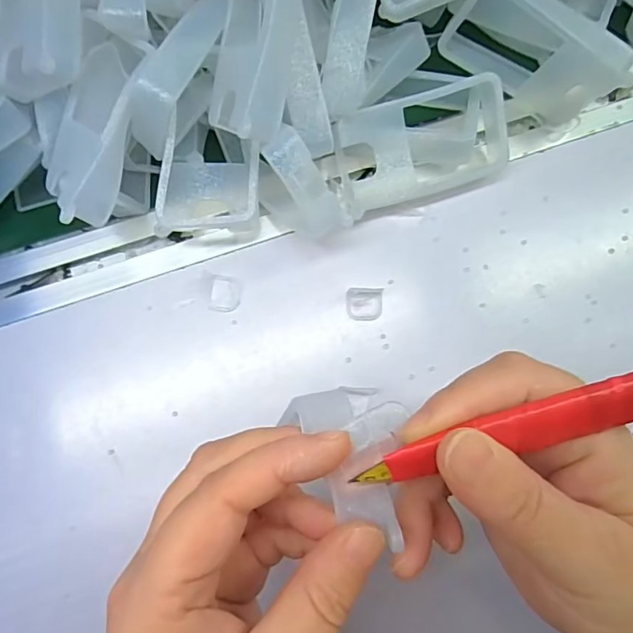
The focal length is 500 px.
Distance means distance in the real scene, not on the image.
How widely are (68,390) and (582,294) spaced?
0.960ft

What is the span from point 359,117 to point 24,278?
0.212 m

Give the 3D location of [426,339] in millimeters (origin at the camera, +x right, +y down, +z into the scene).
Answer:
(62, 13, 281)

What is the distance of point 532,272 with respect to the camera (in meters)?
0.291

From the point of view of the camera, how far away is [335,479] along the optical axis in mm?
158

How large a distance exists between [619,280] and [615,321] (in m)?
0.025

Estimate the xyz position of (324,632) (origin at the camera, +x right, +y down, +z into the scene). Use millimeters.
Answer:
(2, 88, 141)

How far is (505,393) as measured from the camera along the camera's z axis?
148 mm

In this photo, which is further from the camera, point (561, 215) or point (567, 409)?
point (561, 215)

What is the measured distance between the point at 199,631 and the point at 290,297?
176mm

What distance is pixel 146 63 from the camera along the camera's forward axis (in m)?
0.238

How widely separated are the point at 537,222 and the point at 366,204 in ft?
0.341

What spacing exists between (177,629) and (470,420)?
0.318 ft

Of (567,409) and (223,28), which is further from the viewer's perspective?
(223,28)

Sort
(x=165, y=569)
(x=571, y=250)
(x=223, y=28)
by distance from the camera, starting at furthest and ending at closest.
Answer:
(x=571, y=250) > (x=223, y=28) > (x=165, y=569)

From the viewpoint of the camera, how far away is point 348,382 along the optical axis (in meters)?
0.273

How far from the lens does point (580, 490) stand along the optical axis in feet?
0.493

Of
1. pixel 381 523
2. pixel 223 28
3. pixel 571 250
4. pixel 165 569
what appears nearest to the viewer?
pixel 165 569

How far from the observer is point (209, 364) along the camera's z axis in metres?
0.274

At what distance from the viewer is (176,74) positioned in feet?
0.798

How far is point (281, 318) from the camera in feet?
0.919

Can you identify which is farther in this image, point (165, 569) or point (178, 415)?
point (178, 415)

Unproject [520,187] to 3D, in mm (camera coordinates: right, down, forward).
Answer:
(122, -78, 299)
